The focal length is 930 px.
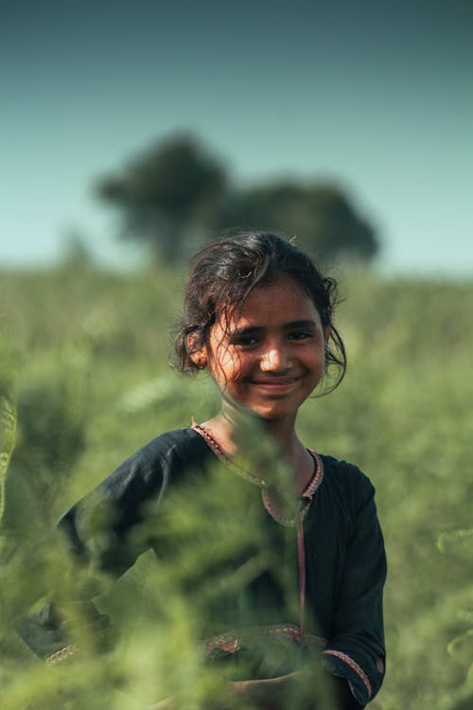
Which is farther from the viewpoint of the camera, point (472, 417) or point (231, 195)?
point (231, 195)

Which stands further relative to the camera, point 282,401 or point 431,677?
point 431,677

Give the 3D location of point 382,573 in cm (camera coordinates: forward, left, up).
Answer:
(162, -25, -38)

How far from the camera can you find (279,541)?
141 centimetres

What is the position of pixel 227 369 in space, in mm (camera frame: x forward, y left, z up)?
(1518, 15, -24)

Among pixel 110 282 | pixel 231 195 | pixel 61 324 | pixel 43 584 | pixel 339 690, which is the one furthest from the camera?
pixel 231 195

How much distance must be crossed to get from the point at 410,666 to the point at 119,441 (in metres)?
2.19

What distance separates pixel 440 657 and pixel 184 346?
2012 mm

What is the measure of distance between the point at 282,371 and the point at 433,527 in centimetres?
309

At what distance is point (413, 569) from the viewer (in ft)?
13.3

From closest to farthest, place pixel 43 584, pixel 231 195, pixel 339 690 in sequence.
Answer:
pixel 43 584 → pixel 339 690 → pixel 231 195

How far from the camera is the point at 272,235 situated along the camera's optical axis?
5.75 feet

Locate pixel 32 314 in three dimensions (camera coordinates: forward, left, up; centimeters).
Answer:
(1614, 355, 70)

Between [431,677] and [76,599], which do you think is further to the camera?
[431,677]

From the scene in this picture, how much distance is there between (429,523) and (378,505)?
26 cm

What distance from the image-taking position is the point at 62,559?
52cm

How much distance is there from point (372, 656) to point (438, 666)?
75.7 inches

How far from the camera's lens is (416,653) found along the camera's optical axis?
3.24 m

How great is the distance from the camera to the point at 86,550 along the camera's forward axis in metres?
0.77

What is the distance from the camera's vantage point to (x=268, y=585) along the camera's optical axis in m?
1.41

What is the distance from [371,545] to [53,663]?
1.11 meters

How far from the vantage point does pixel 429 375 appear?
27.0 ft

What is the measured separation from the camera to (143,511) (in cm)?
135
